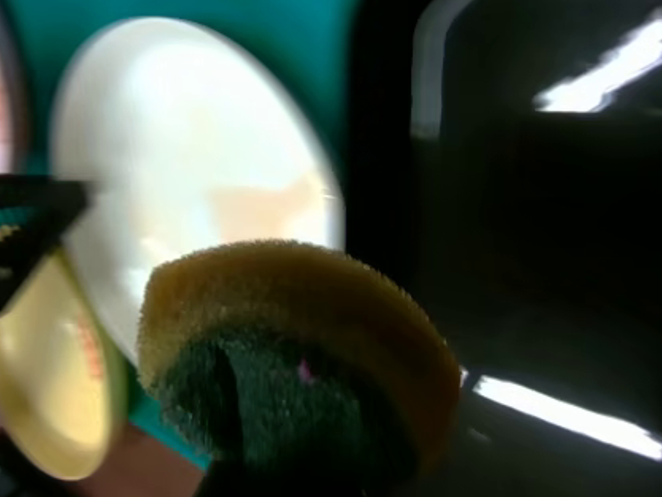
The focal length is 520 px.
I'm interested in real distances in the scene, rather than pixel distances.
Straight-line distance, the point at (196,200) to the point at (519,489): 17.8cm.
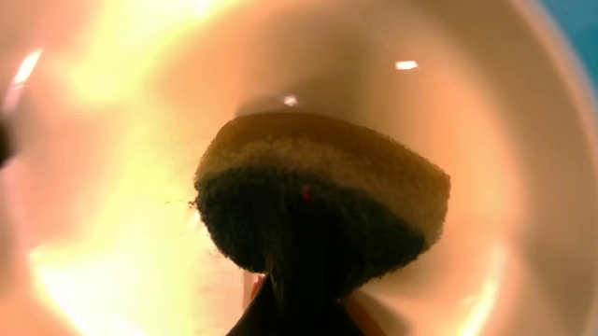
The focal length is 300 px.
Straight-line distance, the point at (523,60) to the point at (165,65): 9.4cm.
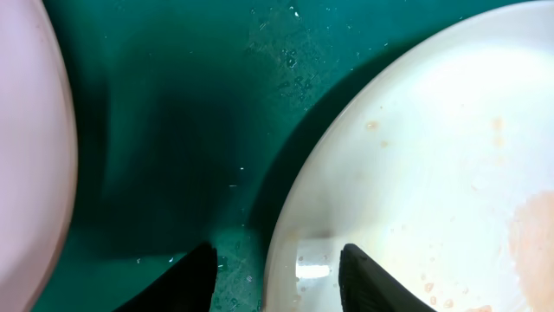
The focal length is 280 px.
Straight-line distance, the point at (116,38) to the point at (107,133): 2.9cm.
